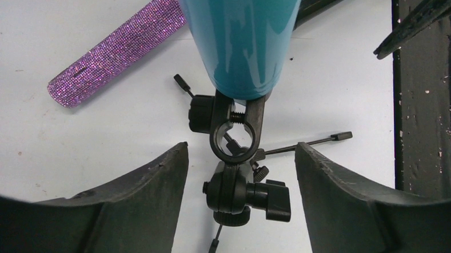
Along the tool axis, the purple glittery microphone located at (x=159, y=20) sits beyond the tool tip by 17 cm.
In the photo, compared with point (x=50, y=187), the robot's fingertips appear higher.
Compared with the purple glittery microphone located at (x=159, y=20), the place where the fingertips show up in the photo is lower.
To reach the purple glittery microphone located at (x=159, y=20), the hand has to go left.
